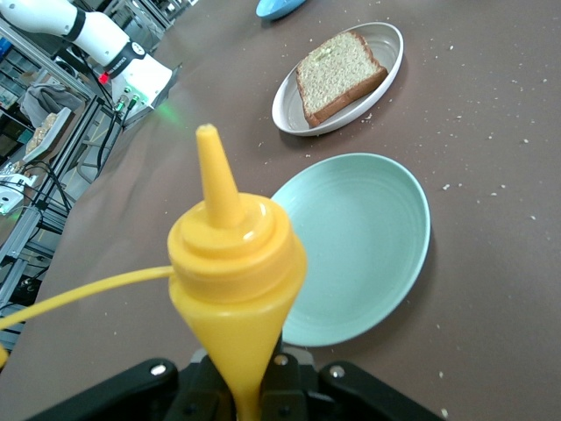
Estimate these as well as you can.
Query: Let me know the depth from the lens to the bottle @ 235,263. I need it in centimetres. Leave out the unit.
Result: 8.8
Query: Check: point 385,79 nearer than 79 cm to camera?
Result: Yes
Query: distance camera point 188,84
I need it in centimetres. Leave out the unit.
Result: 90.9
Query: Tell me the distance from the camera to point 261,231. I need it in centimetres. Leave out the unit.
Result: 9.1
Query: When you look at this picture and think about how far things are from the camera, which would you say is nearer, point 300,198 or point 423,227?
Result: point 423,227
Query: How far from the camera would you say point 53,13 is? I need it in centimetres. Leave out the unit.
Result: 84.2
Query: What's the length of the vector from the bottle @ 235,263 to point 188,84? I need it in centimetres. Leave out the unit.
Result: 92.7
